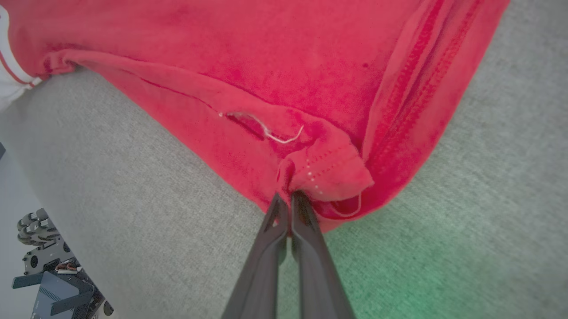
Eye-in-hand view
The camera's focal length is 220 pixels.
Is the point at (383, 227) farther from the camera than the point at (192, 184)?
No.
Roughly how far is the point at (312, 160) from the point at (199, 40) in the actual scene?
94 millimeters.
Less than 60 millimeters between the lens and the point at (186, 131)?
No.
Is the separation between the point at (147, 182) and the camera under 300 millimeters?
Yes.
